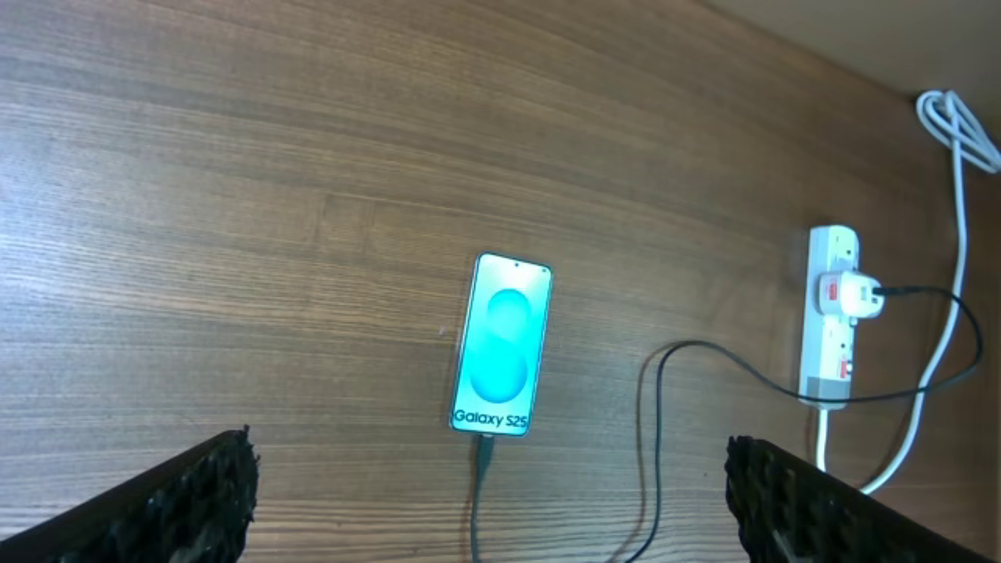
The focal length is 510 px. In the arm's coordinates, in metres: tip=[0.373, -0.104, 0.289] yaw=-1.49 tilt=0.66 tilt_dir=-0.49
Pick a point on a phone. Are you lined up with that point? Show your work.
Phone: pixel (498, 362)
Where the gripper would land, going straight down: (340, 357)
Gap right in the image ≈ 0.124 m
Gap up in the image ≈ -0.005 m
Image right, in the arm's axes = (cos(yaw), sin(yaw)) = (cos(-1.49), sin(-1.49)) = (0.081, -0.997)
Image up, in the arm's axes = (-sin(yaw), cos(yaw)) = (0.997, 0.081)
Move = gap right · image right + gap up · image up = 0.124 · (0.081, -0.997) + (-0.005) · (0.997, 0.081) = (0.005, -0.124) m
Goal = tip + move = (0.373, -0.104) + (0.005, -0.124) = (0.378, -0.228) m
Distance to move = √(0.005² + (-0.124)²) = 0.124 m
Lined up (within 0.02 m)? 0.124 ≥ 0.02, so no
